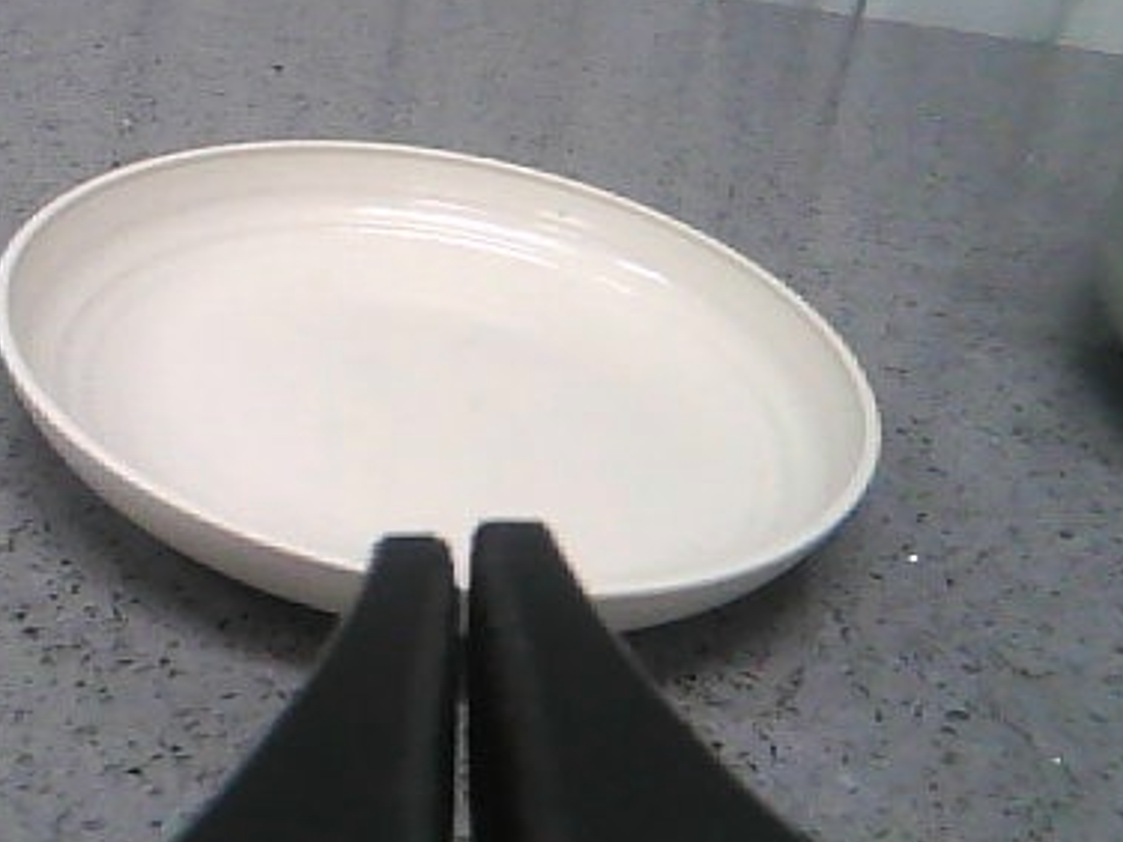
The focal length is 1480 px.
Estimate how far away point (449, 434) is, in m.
0.330
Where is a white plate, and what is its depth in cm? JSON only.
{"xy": [431, 350], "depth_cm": 36.1}
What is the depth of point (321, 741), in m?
0.084
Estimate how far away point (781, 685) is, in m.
0.283
